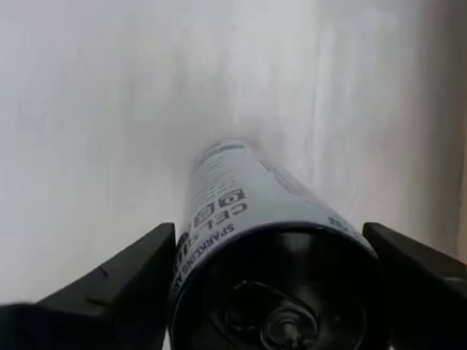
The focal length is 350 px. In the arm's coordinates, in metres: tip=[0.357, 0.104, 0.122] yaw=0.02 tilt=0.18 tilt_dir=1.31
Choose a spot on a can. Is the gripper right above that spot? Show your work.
Can: at (273, 276)
Where the gripper would land: (271, 247)
Offset right in the picture ≈ -0.003 m
Offset up in the picture ≈ 0.003 m
Picture right, in the arm's axes = (cos(yaw), sin(yaw)) = (cos(0.02), sin(0.02)) = (1.000, 0.020)
Picture up, in the arm's axes = (-sin(yaw), cos(yaw)) = (-0.020, 1.000)
Move = offset right × picture right + offset up × picture up = -0.003 × (1.000, 0.020) + 0.003 × (-0.020, 1.000) = (-0.003, 0.003) m
Target = tip + move = (0.357, 0.104) + (-0.003, 0.003) = (0.354, 0.107) m
Distance to move = √((-0.003)² + 0.003²) = 0.004 m
Lined up (within 0.02 m)? 0.004 < 0.02, so yes
